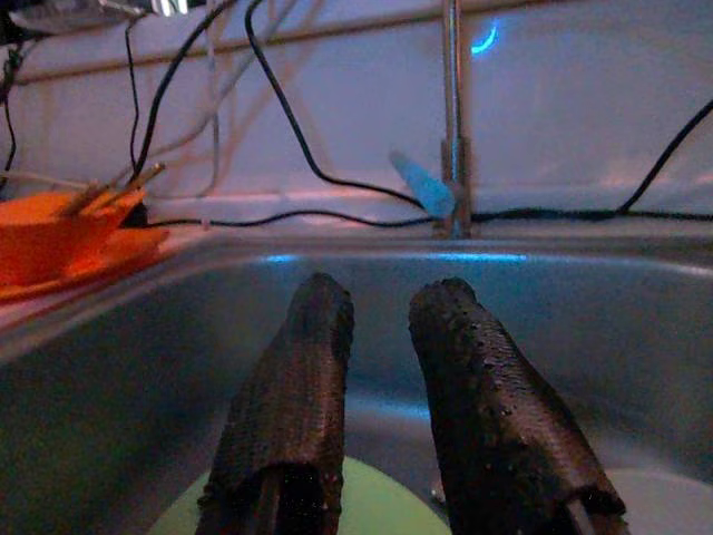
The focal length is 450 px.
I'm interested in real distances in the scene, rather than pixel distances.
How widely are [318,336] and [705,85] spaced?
1.481ft

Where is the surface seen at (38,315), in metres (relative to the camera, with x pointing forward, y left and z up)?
(0.314, 0.227, -0.039)

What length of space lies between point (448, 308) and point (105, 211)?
378mm

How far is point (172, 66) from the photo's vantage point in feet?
1.43

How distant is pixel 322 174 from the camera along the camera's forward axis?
0.49m

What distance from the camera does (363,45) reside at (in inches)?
17.32

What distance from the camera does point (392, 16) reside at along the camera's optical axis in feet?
1.36

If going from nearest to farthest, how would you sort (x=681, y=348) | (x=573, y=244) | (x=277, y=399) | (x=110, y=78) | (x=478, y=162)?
(x=277, y=399) → (x=681, y=348) → (x=573, y=244) → (x=478, y=162) → (x=110, y=78)

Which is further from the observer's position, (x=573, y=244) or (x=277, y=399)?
(x=573, y=244)

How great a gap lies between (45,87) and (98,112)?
0.290ft

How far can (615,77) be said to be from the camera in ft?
1.27

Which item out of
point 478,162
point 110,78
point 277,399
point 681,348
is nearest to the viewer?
point 277,399

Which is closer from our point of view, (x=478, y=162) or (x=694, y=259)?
(x=694, y=259)

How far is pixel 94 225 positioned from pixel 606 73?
0.47 metres

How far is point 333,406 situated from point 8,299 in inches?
15.29

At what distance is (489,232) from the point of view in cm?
41.2

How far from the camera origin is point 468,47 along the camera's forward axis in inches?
16.28

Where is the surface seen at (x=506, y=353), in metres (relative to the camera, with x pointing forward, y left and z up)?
(0.071, -0.024, -0.015)

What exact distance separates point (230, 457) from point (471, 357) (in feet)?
0.13

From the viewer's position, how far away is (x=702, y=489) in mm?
300

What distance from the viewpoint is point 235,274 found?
1.367ft

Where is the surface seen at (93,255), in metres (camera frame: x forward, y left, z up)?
(0.408, 0.244, 0.005)
